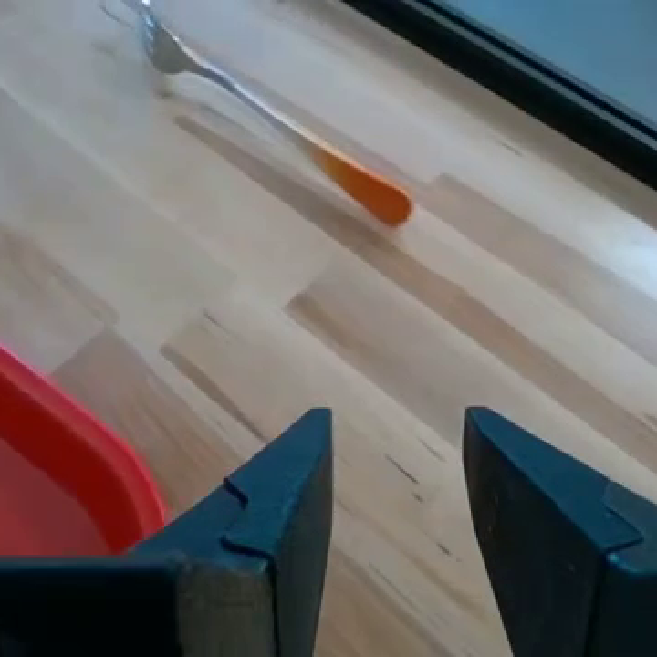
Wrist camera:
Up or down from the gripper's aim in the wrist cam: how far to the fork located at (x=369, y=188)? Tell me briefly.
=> Approximately 0.8 in up.
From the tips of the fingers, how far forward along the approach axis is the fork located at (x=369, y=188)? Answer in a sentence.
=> It's 7.1 in.
